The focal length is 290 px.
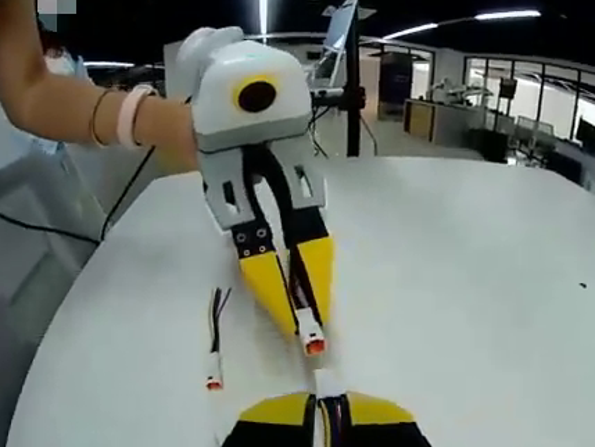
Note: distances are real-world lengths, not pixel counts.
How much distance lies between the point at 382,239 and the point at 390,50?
6.792 meters

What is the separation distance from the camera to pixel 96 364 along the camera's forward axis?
0.571 feet

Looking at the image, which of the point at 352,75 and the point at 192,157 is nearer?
the point at 192,157

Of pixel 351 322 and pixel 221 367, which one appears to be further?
pixel 351 322

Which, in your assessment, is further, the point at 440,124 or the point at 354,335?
the point at 440,124

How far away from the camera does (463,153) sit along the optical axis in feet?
13.686

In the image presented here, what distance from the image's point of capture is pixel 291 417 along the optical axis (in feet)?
0.276

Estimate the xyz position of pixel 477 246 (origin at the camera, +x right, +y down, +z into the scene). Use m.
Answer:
(0.215, 0.021, 0.304)

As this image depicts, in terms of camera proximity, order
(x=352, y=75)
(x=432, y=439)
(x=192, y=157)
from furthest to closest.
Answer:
(x=352, y=75), (x=192, y=157), (x=432, y=439)

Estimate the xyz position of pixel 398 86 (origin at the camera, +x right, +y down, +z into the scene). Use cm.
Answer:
(204.8, -296.5, 548.5)

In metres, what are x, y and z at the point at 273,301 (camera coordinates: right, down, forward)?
(-0.013, 0.043, 0.157)

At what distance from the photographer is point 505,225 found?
352 mm

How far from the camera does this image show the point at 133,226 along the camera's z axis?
1.273ft

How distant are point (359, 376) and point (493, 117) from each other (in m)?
5.808

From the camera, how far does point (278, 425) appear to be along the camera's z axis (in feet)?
0.258

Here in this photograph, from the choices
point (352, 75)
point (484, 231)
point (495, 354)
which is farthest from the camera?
point (352, 75)

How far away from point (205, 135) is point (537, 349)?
296mm

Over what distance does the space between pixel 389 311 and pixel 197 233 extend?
0.804ft

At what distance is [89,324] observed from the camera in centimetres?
21.3

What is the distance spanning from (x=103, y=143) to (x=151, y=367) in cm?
23.6

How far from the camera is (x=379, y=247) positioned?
1.007 ft

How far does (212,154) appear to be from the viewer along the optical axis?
0.194 metres
